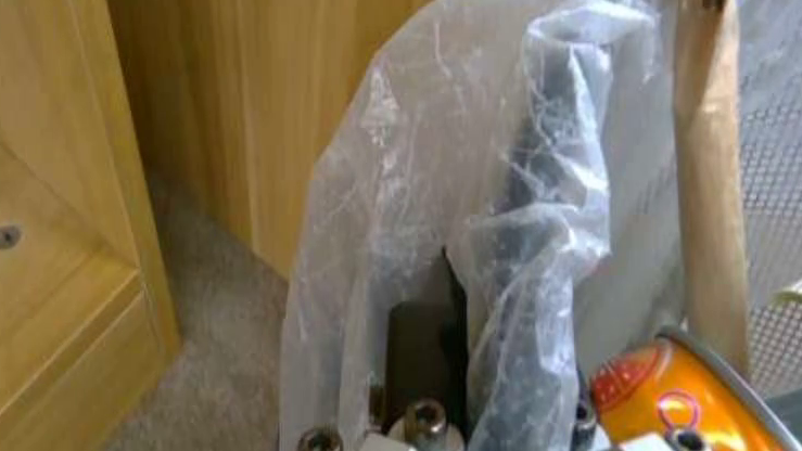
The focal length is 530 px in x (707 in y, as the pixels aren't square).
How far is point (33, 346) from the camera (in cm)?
30.0
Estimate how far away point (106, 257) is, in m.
0.34
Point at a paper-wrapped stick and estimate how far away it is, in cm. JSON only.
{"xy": [709, 34], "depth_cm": 13.6}
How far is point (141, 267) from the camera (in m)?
0.34
